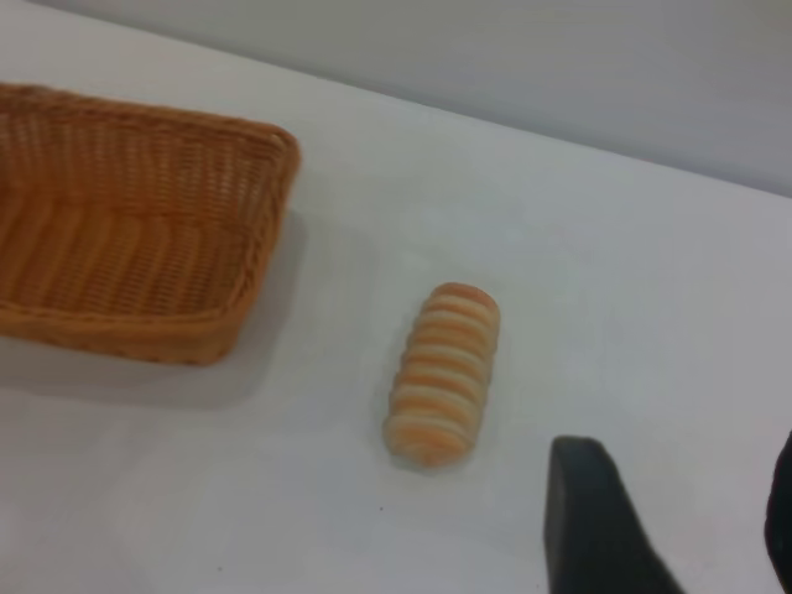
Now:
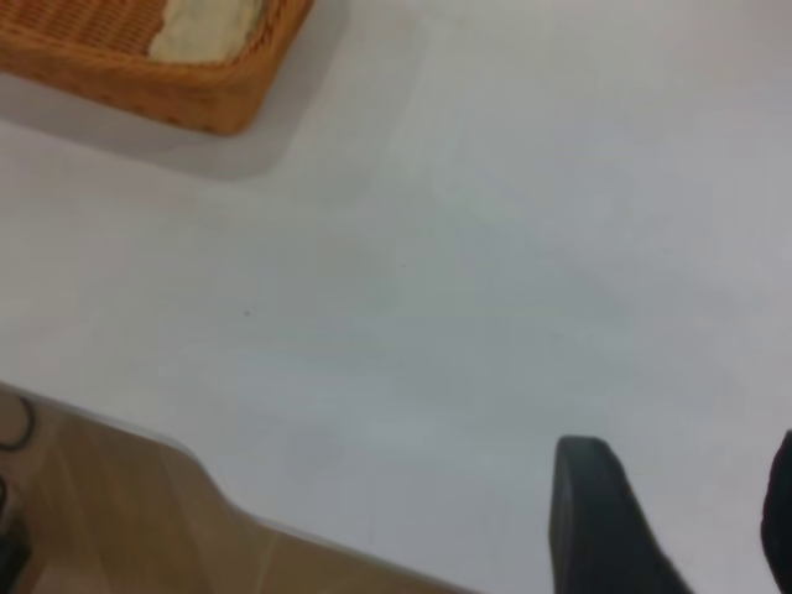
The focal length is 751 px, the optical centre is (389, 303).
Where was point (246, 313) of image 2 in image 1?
[220, 565]
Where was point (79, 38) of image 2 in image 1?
[76, 282]
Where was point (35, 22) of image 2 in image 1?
[34, 267]
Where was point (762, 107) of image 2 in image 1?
[726, 335]
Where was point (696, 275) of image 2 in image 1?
[673, 513]
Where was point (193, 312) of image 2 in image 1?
[166, 565]
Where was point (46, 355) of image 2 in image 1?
out of view
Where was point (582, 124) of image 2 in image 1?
[553, 355]
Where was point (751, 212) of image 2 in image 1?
[723, 444]
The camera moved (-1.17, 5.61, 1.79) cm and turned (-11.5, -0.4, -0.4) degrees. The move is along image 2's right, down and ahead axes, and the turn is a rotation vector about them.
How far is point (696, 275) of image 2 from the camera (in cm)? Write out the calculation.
Match in image 1: (673, 513)
Lens distortion: small
Corrected for the turn = (673, 513) rotated by (11.5, 0.4, 0.4) degrees = (668, 359)
Disparity in y = 359 - 275 = 84 px
Pixels from centre = 359 - 303 = 56 px
Depth = (focal length * move down - pixels from centre * move ahead) / disparity = (751 * 5.61 - 56 * 1.79) / 84 = (4213.11 - 100.24) / 84 = 4112.87 / 84 = 49.0 cm
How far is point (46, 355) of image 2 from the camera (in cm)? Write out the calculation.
Match in image 1: out of view, so can't triangulate
Depth by eye: about 43.3 cm
